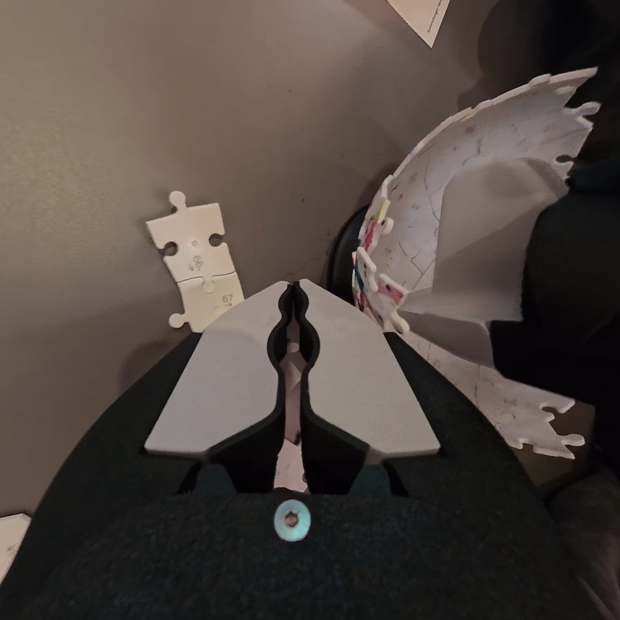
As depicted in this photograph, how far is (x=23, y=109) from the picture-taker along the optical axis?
93 mm

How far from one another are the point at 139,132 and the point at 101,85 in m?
0.017

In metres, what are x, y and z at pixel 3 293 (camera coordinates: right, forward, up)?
(-0.098, 0.094, 0.005)

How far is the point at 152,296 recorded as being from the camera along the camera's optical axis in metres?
0.117

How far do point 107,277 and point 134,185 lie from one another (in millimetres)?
35

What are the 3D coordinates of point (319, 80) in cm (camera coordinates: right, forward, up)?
(0.4, 14.9, 11.2)

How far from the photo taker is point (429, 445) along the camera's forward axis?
0.215 feet

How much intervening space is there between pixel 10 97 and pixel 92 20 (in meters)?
0.039

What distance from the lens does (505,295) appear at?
86mm

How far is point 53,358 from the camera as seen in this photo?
0.101 metres

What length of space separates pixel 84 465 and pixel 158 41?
0.467ft

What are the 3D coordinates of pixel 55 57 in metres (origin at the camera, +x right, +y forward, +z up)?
(-0.084, 0.096, 0.083)

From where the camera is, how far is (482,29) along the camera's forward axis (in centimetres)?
21.2

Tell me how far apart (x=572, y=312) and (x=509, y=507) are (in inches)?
1.47

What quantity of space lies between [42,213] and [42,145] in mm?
22

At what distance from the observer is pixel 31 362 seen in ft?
0.323

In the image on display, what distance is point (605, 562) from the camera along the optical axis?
8.39 inches

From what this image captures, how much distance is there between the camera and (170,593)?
4.1 cm
